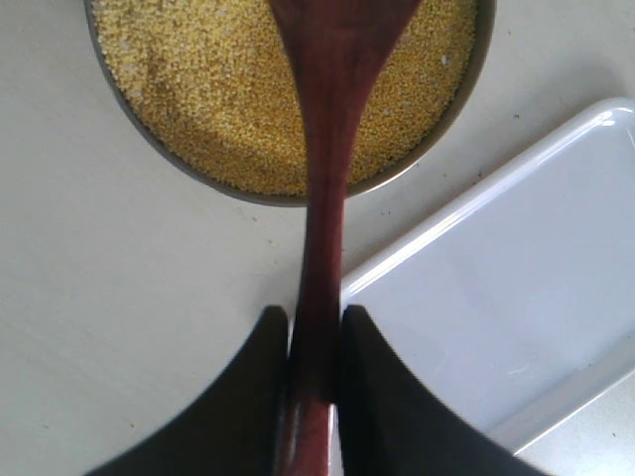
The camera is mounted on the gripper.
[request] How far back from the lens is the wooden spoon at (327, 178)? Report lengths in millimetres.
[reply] 105 mm
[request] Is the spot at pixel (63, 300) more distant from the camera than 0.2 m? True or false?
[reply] true
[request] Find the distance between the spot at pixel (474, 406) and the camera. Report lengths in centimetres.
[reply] 34.6 cm
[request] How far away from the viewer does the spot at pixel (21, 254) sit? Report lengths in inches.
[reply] 10.0 in
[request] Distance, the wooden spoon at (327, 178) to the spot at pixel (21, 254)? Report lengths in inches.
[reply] 8.5 in
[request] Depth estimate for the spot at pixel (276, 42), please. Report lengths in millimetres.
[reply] 202 mm
